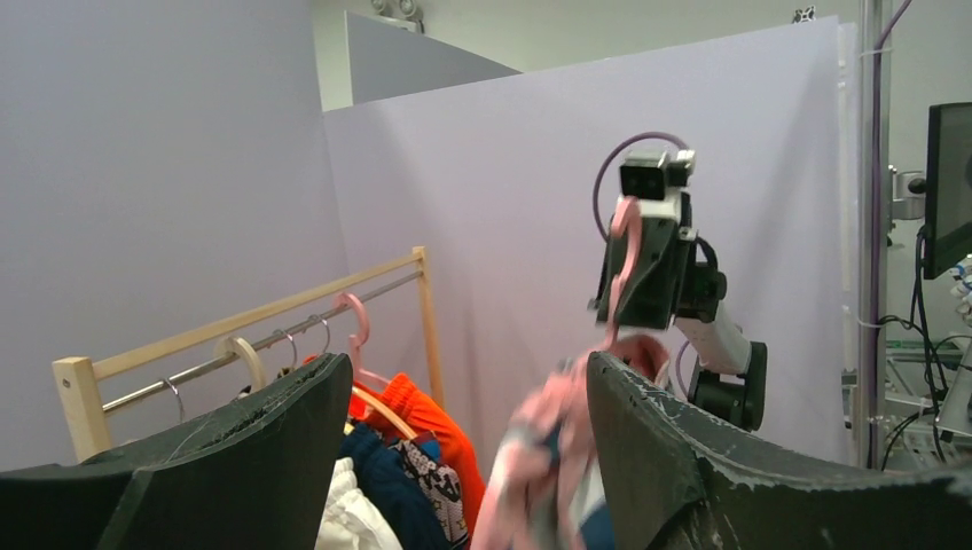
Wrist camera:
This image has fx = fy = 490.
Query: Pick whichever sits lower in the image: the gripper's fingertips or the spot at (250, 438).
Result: The spot at (250, 438)
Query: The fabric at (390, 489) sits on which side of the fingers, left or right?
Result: Left
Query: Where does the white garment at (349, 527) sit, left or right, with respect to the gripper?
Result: Left
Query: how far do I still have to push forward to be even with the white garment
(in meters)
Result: About 0.050m
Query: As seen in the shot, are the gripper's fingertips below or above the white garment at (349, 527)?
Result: Above
